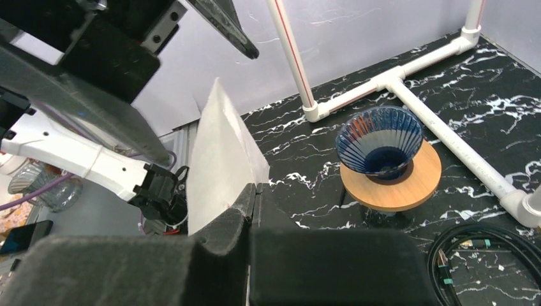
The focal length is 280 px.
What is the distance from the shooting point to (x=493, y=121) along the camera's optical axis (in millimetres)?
492

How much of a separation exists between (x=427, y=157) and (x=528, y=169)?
0.734 ft

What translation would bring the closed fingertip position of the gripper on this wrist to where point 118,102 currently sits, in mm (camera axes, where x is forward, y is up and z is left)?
(27, 52, 90)

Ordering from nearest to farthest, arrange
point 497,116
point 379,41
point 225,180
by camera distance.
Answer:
point 225,180, point 497,116, point 379,41

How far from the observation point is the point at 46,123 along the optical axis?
0.415 metres

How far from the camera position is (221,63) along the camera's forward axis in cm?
67.8

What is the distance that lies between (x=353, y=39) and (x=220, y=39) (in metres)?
0.324

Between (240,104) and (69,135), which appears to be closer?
(69,135)

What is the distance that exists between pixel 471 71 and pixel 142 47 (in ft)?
2.124

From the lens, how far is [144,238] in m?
0.033

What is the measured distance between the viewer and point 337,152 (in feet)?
1.081

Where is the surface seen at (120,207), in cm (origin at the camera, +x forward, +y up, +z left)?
(70.1, -13.2, 38.5)

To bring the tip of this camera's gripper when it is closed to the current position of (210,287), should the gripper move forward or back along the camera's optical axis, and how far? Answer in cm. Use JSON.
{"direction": "back", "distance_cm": 10.4}

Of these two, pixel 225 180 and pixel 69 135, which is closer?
pixel 225 180

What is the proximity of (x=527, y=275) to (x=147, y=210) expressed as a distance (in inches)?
22.75

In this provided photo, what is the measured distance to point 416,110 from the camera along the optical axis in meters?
0.539

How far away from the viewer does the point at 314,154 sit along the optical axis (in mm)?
586

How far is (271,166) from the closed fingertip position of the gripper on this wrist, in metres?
0.457

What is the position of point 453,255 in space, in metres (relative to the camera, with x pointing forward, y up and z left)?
(0.392, -0.142, -0.262)

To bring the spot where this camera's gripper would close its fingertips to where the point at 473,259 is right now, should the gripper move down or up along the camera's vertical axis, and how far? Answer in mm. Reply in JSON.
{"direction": "down", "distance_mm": 126}

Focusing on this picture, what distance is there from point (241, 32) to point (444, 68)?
62.3cm

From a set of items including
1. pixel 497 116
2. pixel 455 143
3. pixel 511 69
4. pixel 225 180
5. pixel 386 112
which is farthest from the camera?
pixel 511 69

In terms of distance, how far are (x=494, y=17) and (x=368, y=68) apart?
268mm

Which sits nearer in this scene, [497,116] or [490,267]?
[490,267]

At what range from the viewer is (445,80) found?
58.5 cm

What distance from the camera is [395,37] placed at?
0.691 m

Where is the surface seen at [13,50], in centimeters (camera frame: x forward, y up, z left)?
(13.7, 5.3, 12.9)
